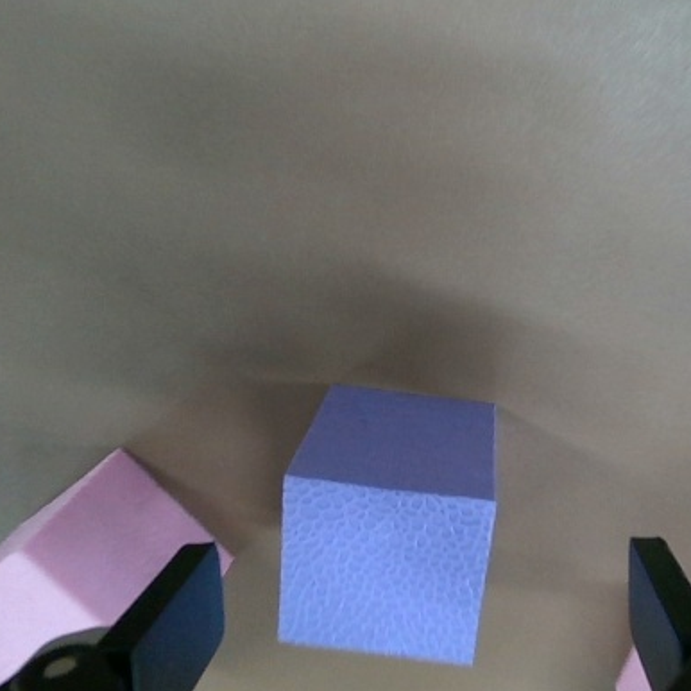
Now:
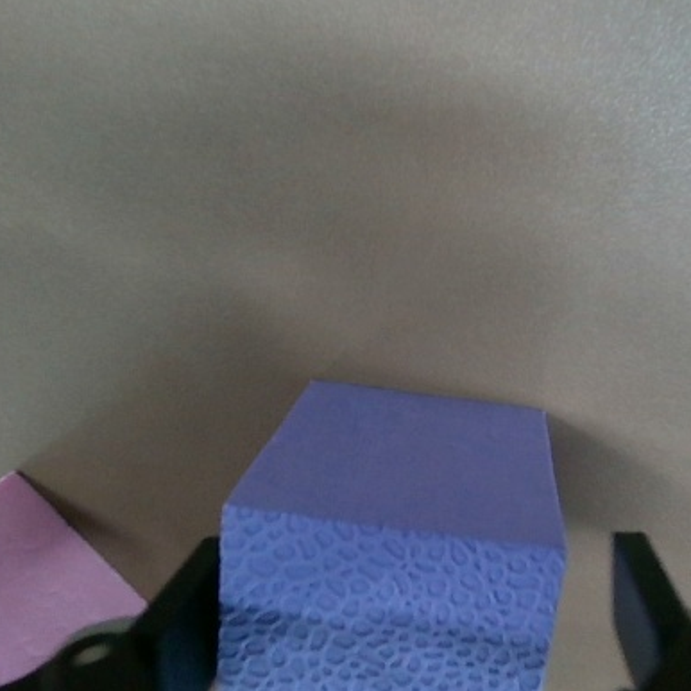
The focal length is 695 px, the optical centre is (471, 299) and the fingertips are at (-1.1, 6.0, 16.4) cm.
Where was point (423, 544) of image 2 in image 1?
[409, 498]
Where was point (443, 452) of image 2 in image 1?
[423, 437]
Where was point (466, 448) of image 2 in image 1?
[439, 434]
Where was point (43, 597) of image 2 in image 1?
[150, 534]
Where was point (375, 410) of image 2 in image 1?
[377, 407]
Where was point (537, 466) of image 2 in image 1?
[485, 445]
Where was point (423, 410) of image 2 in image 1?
[410, 406]
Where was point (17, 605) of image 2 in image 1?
[135, 540]
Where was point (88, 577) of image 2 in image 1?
[176, 522]
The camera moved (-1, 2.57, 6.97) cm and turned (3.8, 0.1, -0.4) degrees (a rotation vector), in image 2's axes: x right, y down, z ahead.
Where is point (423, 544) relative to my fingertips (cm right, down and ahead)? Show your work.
Match in image 1: (409, 498)
Lens distortion: small
Corrected for the turn = (409, 498) rotated by (-3.8, -0.1, 0.4) degrees = (405, 548)
Shift in x = 405 - 423 = -18 px
Pixels from centre = 405 - 471 = -66 px
Depth = (focal length * move right - pixels from centre * move ahead) / shift = (695 * (-1) - (-66) * 6.97) / (-18) = (-695 - (-460.02)) / (-18) = -234.98 / (-18) = 13.1 cm
Right of the camera = (x - centre x) * depth / focal length = (423 - 471) * 13.1 / 695 = -0.9 cm
Down from the camera = (y - centre y) * depth / focal length = (544 - 299) * 13.1 / 695 = 4.6 cm
Offset = (right, down, depth) - fingertips = (-0.9, 4.6, 13.1) - (-1.1, 6.0, 16.4) = (0.2, -1.4, -3.3) cm
Between the fingers? maybe
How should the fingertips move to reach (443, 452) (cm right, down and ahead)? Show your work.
Match in image 1: (423, 437)
Lens distortion: small
Corrected for the turn = (423, 437) rotated by (-3.8, -0.1, 0.4) degrees = (420, 485)
Shift in y = 485 - 452 = 33 px
Pixels from centre = 485 - 299 = 186 px
Depth = (focal length * move down - pixels from centre * move ahead) / shift = (695 * 2.57 - 186 * 6.97) / 33 = (1786.15 - 1296.42) / 33 = 489.73 / 33 = 14.8 cm
Right of the camera = (x - centre x) * depth / focal length = (443 - 471) * 14.8 / 695 = -0.6 cm
Down from the camera = (y - centre y) * depth / focal length = (452 - 299) * 14.8 / 695 = 3.3 cm
Offset = (right, down, depth) - fingertips = (-0.6, 3.3, 14.8) - (-1.1, 6.0, 16.4) = (0.5, -2.7, -1.6) cm
Between the fingers? no
